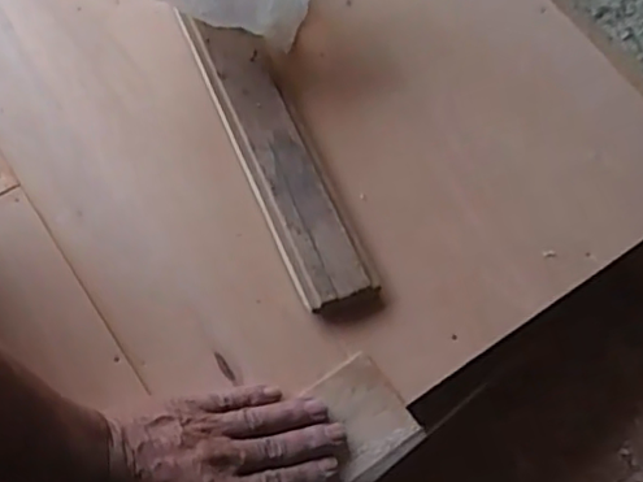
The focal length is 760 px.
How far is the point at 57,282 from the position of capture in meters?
0.511

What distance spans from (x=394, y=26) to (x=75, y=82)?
0.898ft

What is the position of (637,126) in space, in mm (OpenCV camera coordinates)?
(245, -93, 672)

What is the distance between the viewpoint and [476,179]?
62.7cm

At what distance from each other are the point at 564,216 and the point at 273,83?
24.6 cm

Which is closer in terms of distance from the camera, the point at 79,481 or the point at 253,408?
the point at 79,481

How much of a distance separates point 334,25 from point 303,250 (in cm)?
20.8

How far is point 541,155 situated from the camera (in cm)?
64.9

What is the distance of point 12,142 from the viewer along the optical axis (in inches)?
21.14

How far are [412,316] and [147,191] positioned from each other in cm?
21.2

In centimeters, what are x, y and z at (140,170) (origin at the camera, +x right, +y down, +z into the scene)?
(-13.7, -5.3, 55.2)

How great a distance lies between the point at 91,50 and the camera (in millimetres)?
576

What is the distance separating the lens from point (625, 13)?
87.0 cm

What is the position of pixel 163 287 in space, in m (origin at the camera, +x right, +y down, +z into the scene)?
(-0.116, 0.034, 0.534)

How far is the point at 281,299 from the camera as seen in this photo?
0.544 metres

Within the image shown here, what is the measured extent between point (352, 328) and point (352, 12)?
0.896ft

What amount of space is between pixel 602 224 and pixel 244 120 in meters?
0.285

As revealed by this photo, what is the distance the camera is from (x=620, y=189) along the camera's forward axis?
2.129 feet

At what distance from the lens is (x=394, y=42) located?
2.160ft
